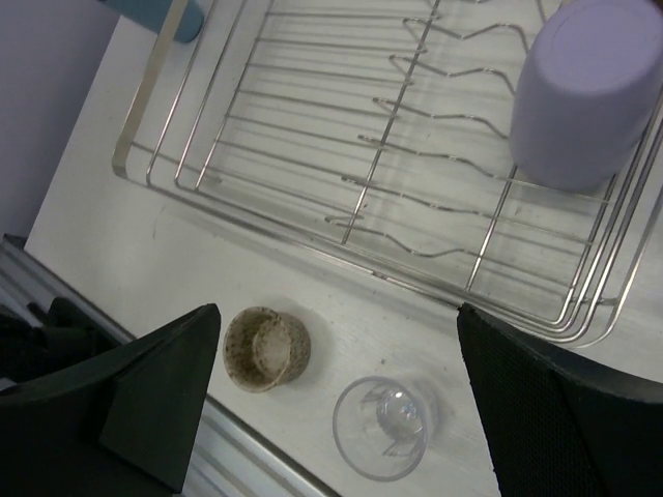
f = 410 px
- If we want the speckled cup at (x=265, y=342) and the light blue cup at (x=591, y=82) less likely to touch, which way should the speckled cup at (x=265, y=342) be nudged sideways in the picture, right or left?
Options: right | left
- left
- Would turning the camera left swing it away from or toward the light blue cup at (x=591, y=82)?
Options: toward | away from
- away from
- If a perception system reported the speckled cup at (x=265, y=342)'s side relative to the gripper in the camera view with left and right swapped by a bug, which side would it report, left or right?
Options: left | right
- right
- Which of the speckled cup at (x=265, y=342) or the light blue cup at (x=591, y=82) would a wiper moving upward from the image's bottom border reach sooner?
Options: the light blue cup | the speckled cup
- the speckled cup
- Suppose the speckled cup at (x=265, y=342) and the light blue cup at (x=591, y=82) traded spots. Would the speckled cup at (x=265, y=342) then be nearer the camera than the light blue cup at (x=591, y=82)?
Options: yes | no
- yes
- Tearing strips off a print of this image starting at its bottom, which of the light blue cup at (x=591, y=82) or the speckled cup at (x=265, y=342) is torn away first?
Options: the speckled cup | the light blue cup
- the speckled cup
